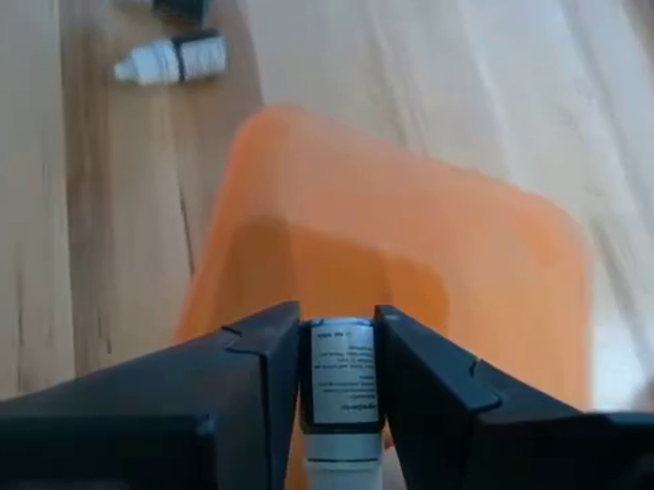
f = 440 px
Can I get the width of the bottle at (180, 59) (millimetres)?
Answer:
19 millimeters
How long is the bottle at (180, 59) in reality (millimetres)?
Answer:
49 millimeters
